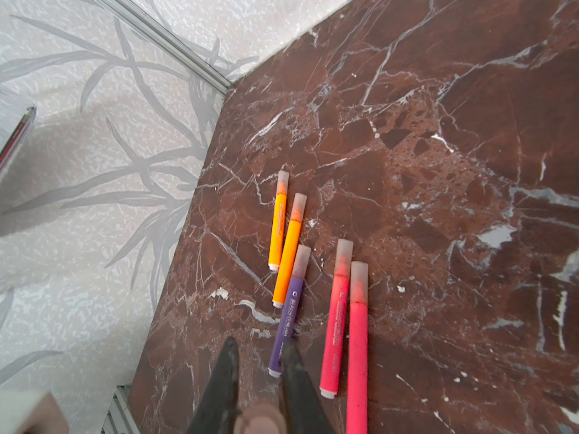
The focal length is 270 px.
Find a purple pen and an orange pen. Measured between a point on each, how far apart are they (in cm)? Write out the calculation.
Purple pen: at (304, 250), depth ≈ 31.7 cm
Orange pen: at (298, 204), depth ≈ 35.0 cm
Gap across the image ≈ 5.0 cm
Depth gap = 35.0 − 31.7 = 3.3 cm
Straight-line distance = √(gap across the image² + depth gap²) = √(5.0² + 3.3²) = 6.0 cm
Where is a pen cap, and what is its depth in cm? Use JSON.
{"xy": [357, 266], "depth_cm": 25.8}
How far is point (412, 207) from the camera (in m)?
0.252
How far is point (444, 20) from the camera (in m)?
0.298
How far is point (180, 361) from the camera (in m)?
0.437
